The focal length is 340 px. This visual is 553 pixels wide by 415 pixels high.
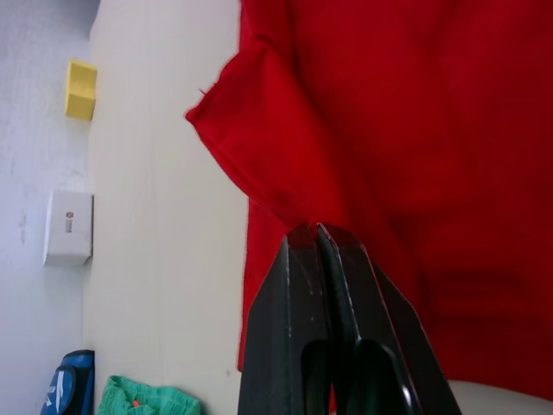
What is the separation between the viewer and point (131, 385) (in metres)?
0.325

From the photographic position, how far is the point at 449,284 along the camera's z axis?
9.5cm

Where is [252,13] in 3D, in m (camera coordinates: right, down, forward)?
(-0.010, -0.078, 0.137)

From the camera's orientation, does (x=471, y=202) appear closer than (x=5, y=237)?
Yes

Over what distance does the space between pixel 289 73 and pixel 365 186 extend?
50 mm

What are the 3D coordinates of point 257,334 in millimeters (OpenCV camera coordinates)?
(-4, 24, 64)

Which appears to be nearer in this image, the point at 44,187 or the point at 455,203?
the point at 455,203

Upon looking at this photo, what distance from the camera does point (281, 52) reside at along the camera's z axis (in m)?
0.129

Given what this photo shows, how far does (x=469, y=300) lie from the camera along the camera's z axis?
0.303 ft

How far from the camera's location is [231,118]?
5.35 inches

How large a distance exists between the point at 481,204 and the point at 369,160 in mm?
35

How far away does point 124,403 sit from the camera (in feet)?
1.036

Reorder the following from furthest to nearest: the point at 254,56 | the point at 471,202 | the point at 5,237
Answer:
the point at 5,237, the point at 254,56, the point at 471,202

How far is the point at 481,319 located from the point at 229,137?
10.4 cm

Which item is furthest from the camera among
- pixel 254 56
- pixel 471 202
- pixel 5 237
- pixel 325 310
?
pixel 5 237

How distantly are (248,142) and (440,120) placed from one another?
0.065 meters

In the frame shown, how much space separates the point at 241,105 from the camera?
5.26 inches

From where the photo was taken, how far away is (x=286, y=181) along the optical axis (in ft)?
0.374

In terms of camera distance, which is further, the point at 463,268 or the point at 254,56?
the point at 254,56

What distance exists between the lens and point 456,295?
0.309 ft

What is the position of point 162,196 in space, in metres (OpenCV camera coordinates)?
(-0.110, -0.010, 0.326)
